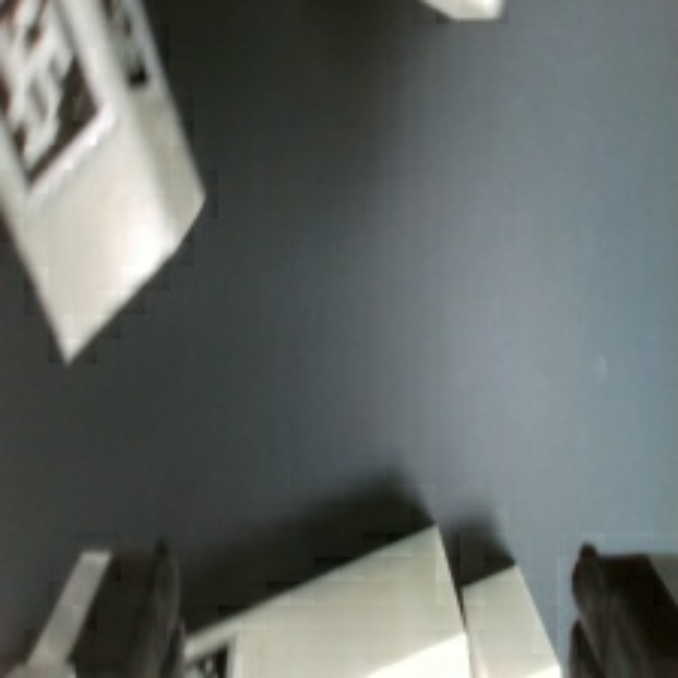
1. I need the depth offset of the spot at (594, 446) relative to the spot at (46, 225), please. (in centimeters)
6.0cm
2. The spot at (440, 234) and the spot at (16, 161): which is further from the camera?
the spot at (440, 234)
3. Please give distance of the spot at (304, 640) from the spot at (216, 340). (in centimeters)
5.8cm
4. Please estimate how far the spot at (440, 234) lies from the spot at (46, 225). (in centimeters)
10.3cm
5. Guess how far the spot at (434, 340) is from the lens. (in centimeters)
15.2cm
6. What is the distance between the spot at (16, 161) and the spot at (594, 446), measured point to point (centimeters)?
17.2cm
